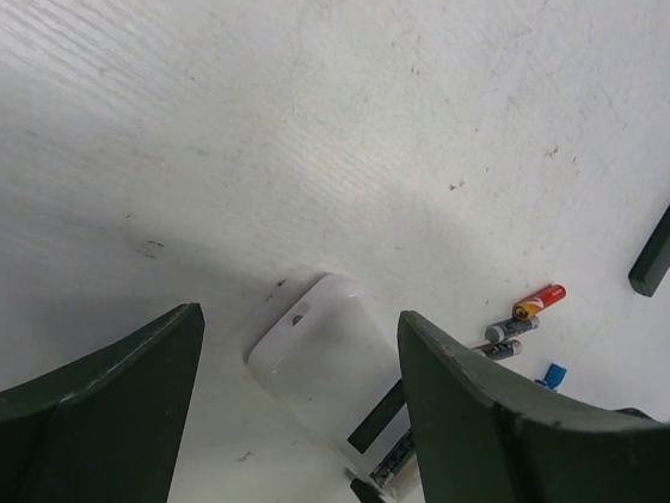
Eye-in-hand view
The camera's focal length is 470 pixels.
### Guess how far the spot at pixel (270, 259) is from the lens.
175mm

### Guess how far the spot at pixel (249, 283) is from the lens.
173mm

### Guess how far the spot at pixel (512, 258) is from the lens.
276mm

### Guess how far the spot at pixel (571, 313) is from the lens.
347mm

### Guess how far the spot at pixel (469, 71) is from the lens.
210mm

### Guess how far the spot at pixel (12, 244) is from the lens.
123mm

